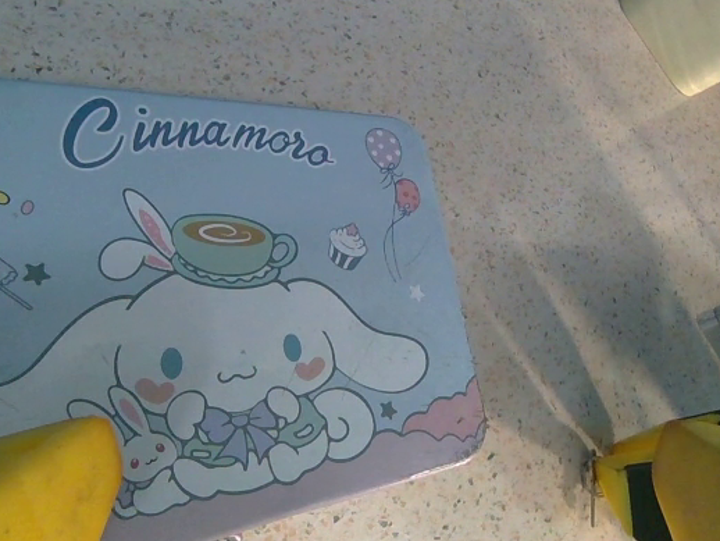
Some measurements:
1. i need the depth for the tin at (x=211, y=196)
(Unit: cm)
It's roughly 16.5 centimeters from the lens.
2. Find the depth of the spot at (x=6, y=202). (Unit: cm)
Roughly 13.9 centimeters from the viewpoint.
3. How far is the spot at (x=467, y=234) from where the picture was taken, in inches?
About 12.2 inches from the camera.
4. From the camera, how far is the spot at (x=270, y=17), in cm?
28.8 centimeters.
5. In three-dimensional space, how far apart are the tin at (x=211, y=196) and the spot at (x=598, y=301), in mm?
Around 273 millimeters, point to point.
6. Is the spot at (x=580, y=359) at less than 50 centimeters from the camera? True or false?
True.
